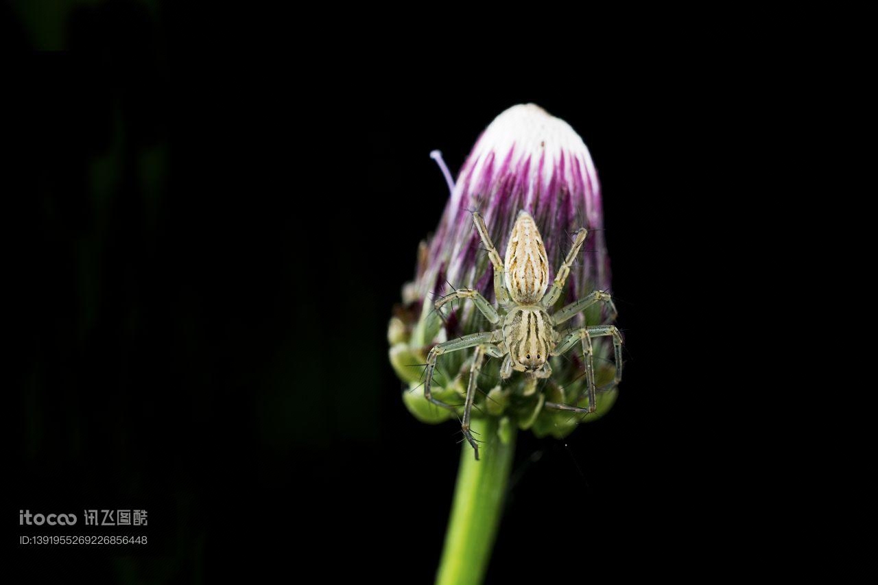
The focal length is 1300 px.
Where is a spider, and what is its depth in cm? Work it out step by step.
Pixel: (524, 317)
Opposite edges: (477, 459), (580, 229)
Span in the image = sqrt((580 - 477)^2 + (459 - 229)^2) = 252 px
Actual span: about 1.2 cm
Depth = focal length * actual span / span in the image = 1300 * 1.2 / 252 = 6.2 cm
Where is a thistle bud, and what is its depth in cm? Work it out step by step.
Pixel: (459, 259)
Opposite edges: (483, 415), (538, 109)
Span in the image = sqrt((538 - 483)^2 + (415 - 109)^2) = 311 px
Actual span: about 1.6 cm
Depth = focal length * actual span / span in the image = 1300 * 1.6 / 311 = 6.7 cm
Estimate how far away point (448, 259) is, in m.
0.067
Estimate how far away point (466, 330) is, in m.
0.065
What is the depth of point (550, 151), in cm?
6.4
